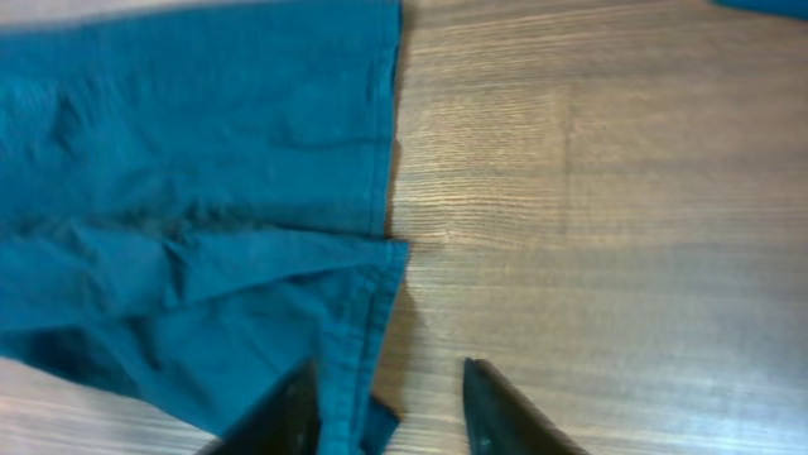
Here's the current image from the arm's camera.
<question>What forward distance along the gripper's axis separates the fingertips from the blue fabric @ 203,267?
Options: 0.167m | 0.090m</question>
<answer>0.167m</answer>
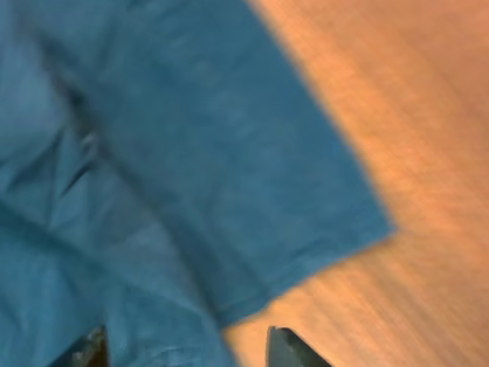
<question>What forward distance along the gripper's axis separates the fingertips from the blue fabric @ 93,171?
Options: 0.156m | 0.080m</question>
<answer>0.156m</answer>
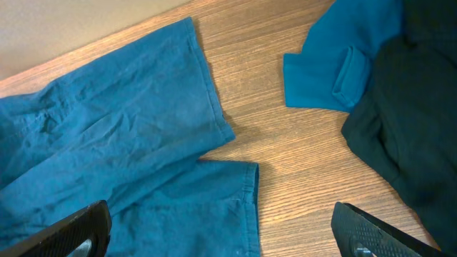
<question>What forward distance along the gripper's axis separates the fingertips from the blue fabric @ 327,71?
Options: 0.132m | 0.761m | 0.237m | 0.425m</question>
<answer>0.237m</answer>
